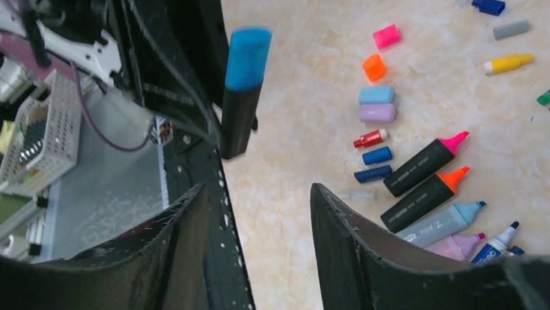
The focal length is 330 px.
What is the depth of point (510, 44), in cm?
35.2
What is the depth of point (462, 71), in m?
0.369
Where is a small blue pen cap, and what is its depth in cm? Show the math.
Pixel: (249, 44)
Endpoints: (240, 91), (253, 27)
Size in the image = √((253 - 240)² + (91 - 27)²) = 65 px
Physical size ≈ 3.8 cm
Distance from the camera = focal length × physical size / size in the image = 330 × 3.8 / 65 = 19.3 cm
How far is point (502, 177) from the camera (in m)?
0.310
